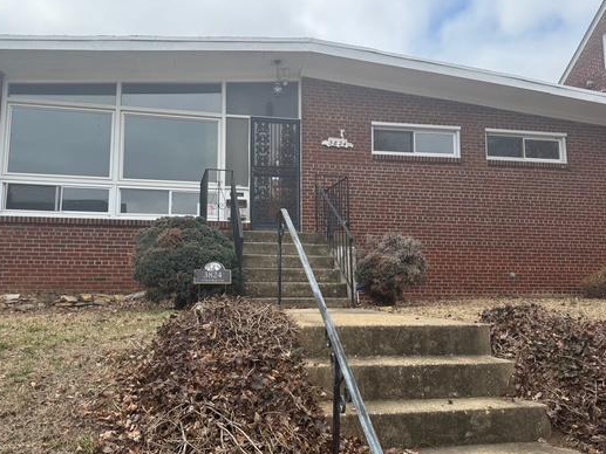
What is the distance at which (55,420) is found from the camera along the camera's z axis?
3.29m

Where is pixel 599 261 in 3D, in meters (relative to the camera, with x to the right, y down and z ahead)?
(5.86, 0.69, 11.14)

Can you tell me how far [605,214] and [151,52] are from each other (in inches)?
363

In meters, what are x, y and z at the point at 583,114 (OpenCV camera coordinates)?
(5.63, -2.27, 11.37)

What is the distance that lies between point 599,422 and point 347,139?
23.9 ft

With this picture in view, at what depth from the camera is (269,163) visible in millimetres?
10165

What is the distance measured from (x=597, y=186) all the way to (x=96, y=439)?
11083 mm

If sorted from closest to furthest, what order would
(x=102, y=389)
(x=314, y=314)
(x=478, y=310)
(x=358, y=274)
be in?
(x=102, y=389) → (x=314, y=314) → (x=478, y=310) → (x=358, y=274)

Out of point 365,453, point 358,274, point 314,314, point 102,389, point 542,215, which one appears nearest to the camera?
point 365,453

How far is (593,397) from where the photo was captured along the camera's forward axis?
3902 mm

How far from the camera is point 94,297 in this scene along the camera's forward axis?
877 centimetres

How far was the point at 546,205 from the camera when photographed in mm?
11003

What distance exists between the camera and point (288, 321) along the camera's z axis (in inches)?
163

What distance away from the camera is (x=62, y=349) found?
4704 millimetres

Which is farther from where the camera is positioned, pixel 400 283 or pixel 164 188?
pixel 164 188

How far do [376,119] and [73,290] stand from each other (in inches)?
243

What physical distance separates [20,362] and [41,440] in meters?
1.46

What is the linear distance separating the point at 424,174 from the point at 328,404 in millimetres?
7747

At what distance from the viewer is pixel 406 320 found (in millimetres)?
4419

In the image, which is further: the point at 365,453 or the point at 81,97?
the point at 81,97

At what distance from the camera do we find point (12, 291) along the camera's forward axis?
884 centimetres

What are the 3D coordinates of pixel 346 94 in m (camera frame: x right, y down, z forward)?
(0.81, -2.49, 10.46)

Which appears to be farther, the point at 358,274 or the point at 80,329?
the point at 358,274
